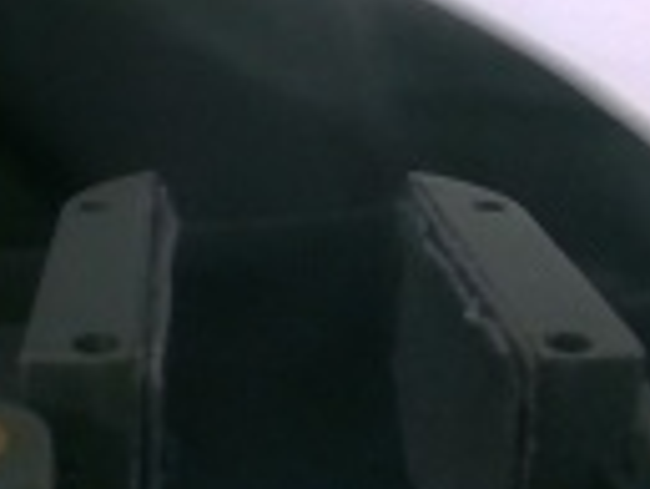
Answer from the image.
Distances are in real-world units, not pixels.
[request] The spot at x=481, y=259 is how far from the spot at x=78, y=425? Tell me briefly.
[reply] Just about 3.6 cm.
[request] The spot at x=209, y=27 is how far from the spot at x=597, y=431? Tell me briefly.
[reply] Just about 11.9 cm.
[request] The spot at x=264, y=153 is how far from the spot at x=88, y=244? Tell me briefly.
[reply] Just about 7.8 cm.
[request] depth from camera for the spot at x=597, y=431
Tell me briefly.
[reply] Roughly 7.7 cm from the viewpoint.
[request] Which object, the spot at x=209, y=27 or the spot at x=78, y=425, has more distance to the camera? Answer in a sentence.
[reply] The spot at x=209, y=27, it's more distant.
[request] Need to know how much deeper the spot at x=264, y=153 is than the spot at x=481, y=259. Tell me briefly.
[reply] About 7.6 cm further away.
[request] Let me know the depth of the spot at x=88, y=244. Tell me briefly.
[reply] 9.0 cm or so.
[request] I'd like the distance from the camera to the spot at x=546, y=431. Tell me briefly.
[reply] Estimated at 7.6 cm.
